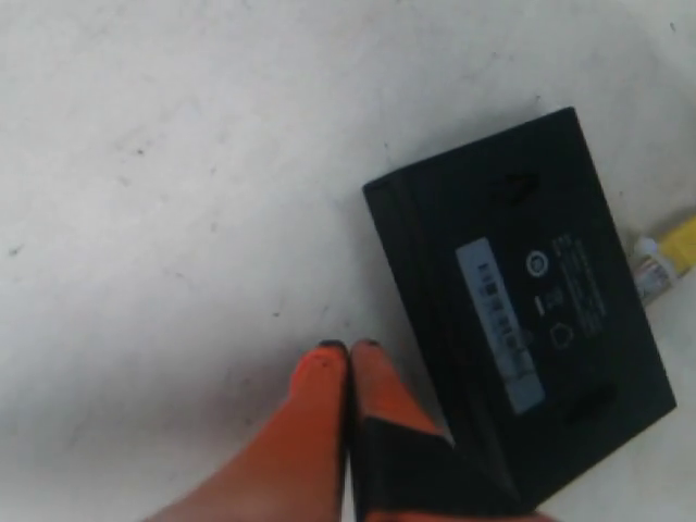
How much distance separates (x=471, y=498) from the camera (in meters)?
0.064

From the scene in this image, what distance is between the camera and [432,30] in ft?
0.495

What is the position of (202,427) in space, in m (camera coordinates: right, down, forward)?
(-0.032, 0.043, 0.121)

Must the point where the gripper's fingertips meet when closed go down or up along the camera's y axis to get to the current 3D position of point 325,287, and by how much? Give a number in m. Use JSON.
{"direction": "up", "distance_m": 0.019}

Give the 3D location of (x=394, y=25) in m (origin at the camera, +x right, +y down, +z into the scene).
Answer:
(0.013, -0.058, 0.147)

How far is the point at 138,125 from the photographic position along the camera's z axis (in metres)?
0.122

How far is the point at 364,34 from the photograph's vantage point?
0.472 ft

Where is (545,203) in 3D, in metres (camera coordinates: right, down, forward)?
(0.046, -0.008, 0.124)

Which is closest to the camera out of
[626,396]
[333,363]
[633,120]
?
[333,363]

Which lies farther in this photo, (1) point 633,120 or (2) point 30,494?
(1) point 633,120

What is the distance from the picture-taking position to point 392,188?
0.117m

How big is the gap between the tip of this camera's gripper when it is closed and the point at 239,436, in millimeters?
30

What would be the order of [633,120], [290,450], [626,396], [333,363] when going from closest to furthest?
[290,450] → [333,363] → [626,396] → [633,120]

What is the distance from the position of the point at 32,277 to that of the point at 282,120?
66 millimetres

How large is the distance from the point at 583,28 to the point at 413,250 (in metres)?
0.105

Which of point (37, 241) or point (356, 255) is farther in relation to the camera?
point (356, 255)

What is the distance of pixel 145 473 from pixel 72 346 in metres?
0.031

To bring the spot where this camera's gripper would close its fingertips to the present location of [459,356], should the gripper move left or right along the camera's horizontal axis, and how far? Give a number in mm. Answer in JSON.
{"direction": "right", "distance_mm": 23}

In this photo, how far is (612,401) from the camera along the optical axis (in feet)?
0.413

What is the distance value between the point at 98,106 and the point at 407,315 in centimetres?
8.9

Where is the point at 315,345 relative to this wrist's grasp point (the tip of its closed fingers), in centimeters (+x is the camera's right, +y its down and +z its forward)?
(-0.9, -0.5, 1.2)

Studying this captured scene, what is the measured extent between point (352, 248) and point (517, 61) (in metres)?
0.077

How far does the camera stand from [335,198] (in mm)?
137

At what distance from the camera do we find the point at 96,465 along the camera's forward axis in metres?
0.113

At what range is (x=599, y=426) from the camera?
4.88 inches

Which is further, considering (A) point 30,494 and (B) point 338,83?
(B) point 338,83

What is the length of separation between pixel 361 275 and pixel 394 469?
70mm
